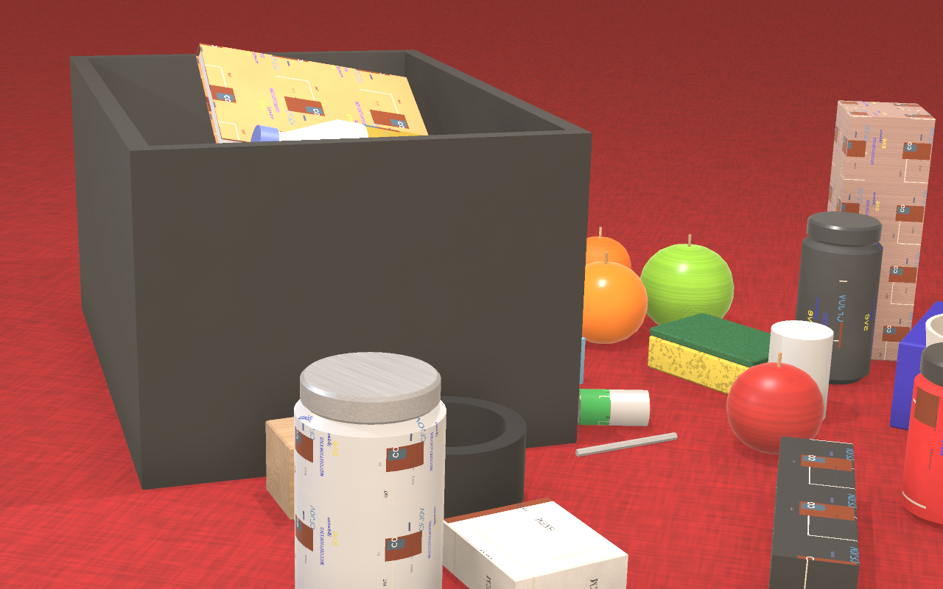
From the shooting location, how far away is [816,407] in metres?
1.04

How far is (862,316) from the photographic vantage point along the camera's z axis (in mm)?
1184

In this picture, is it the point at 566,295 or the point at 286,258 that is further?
the point at 566,295

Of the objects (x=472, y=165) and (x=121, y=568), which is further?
(x=472, y=165)

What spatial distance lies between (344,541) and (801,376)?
389 millimetres

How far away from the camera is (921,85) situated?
2.71 metres

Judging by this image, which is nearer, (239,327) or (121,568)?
(121,568)

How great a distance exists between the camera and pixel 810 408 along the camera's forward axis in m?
1.03

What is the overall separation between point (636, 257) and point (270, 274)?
0.66 m

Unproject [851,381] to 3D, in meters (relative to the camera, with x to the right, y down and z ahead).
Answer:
(0.298, 0.068, 1.202)

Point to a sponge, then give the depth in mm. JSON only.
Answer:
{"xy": [706, 350], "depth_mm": 1180}

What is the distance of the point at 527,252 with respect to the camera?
1.02m

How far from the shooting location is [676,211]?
174.7cm

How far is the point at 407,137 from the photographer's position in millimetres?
978

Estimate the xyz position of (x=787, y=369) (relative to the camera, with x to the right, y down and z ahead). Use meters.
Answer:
(0.217, 0.052, 1.049)

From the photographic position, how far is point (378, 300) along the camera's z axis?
994 millimetres

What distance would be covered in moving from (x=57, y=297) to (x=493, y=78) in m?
1.41

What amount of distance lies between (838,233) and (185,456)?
52.1cm
